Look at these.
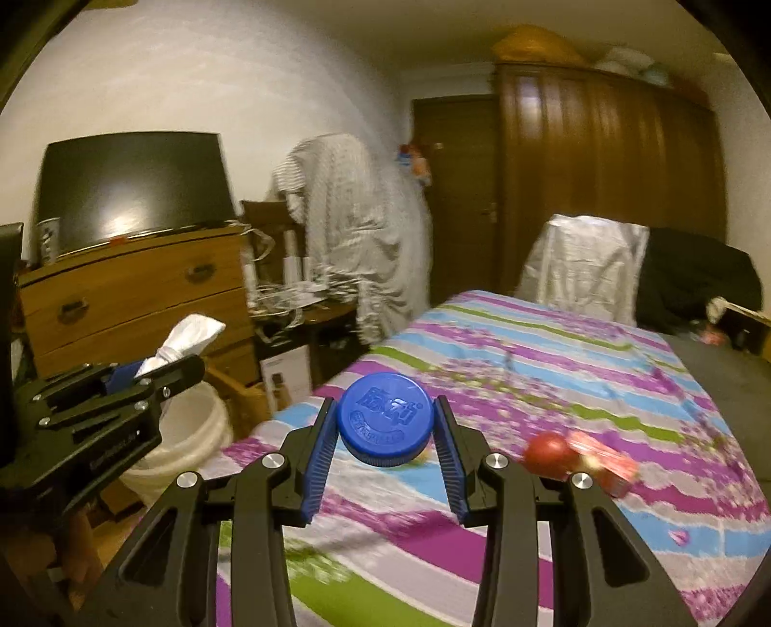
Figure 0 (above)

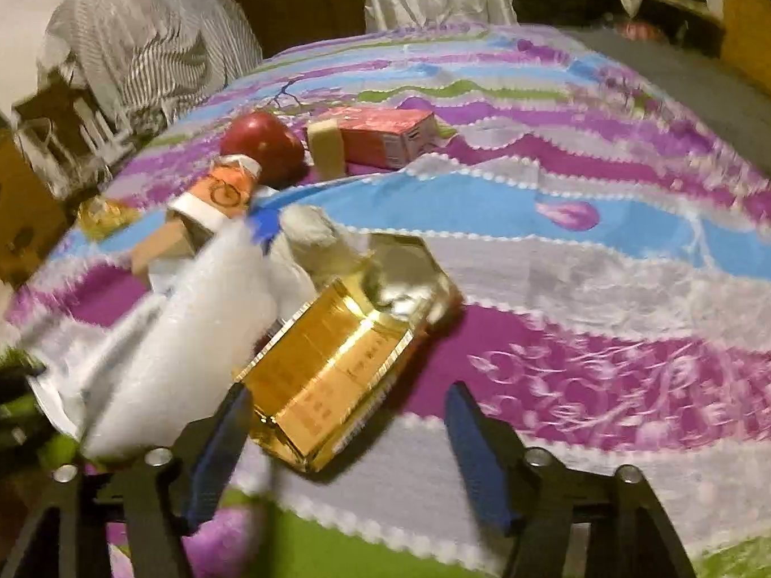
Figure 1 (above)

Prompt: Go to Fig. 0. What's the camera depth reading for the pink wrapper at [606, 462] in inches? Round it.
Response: around 12 inches

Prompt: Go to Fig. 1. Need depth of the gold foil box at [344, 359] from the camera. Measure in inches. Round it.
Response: around 5 inches

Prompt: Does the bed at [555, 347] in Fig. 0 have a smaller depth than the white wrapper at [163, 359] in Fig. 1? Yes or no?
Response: no

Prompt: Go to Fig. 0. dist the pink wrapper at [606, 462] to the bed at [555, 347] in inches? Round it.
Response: around 19 inches

